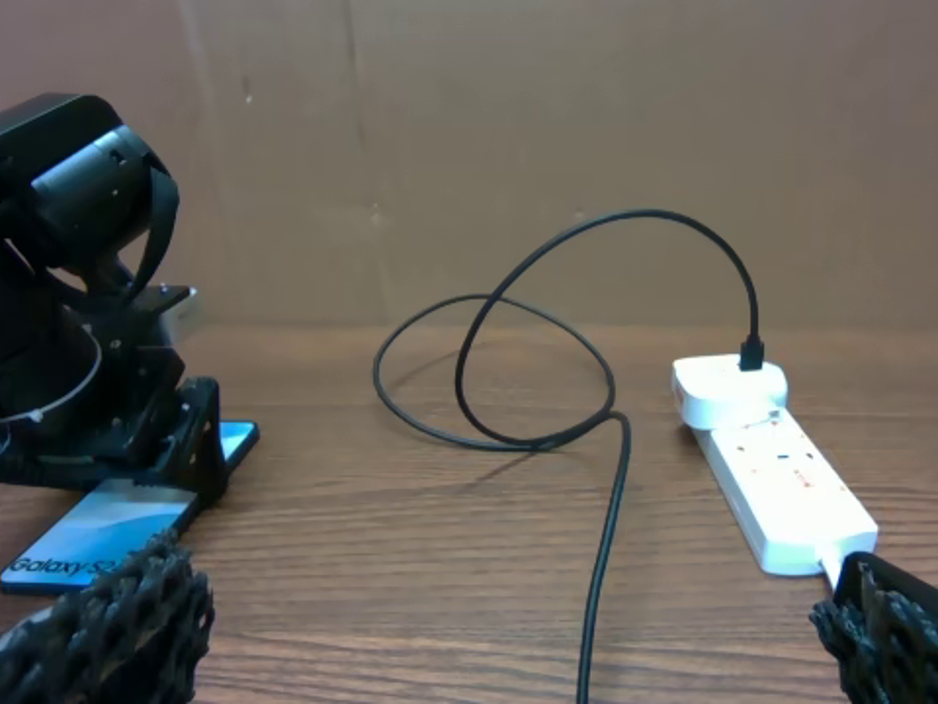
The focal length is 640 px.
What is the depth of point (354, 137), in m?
0.568
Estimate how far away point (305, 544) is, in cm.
36.3
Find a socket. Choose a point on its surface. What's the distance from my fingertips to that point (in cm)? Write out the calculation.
Where the fingertips would meet: at (526, 582), depth ≈ 9.5 cm
Socket: at (780, 470), depth ≈ 37.3 cm
Forward = object depth - fingertip depth = 37.3 - 9.5 = 27.8 cm
Right of the fingertips ≈ 14.9 cm
Down from the fingertips ≈ 3.7 cm
Total distance = √(forward² + right² + down²) = √(27.8² + 14.9² + 3.7²) = 31.8 cm
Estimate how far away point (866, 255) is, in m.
0.586
